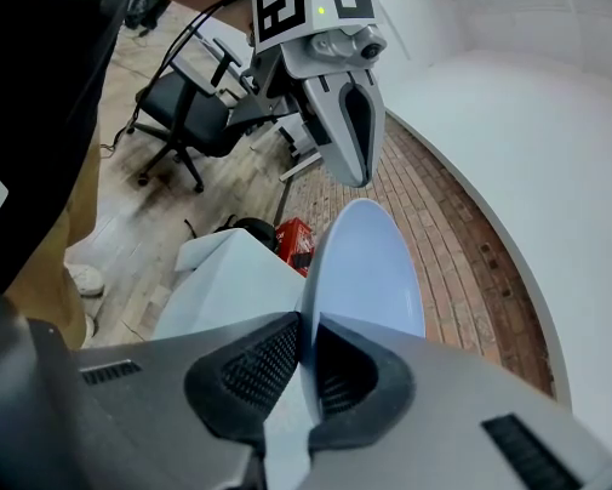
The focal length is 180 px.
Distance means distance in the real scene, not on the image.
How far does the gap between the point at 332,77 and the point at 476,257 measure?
0.807 m

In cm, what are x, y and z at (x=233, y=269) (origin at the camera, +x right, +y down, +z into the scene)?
(-16.6, 5.9, 40.9)

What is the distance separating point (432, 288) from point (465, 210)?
40.6 centimetres

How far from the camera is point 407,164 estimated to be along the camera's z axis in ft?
3.561

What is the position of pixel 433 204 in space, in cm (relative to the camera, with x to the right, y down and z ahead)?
(64.8, -19.4, 81.5)

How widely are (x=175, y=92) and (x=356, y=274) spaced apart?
1.153 meters

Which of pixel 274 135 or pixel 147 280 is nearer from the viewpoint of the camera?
pixel 147 280

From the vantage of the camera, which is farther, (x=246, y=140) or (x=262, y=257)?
(x=246, y=140)

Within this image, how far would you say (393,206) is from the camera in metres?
0.979

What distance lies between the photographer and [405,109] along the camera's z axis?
123.7 centimetres

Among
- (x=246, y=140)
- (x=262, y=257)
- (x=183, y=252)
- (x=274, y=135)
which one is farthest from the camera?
(x=274, y=135)

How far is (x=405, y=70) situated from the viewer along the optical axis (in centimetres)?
159.8

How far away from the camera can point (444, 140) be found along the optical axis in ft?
2.600

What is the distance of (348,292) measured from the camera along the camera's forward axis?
16.2 centimetres

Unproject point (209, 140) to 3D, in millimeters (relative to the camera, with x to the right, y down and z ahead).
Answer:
(-503, -530, 793)

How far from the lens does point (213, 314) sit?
33.7 centimetres

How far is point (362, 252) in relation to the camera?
183mm

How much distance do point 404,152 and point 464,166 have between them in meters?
0.638

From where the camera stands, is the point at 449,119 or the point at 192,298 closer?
the point at 192,298

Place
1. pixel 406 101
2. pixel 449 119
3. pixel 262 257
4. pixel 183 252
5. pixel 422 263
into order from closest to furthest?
pixel 262 257 → pixel 183 252 → pixel 422 263 → pixel 449 119 → pixel 406 101

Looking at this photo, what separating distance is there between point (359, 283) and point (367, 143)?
0.134 m

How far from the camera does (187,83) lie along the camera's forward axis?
0.467m

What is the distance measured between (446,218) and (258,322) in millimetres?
938
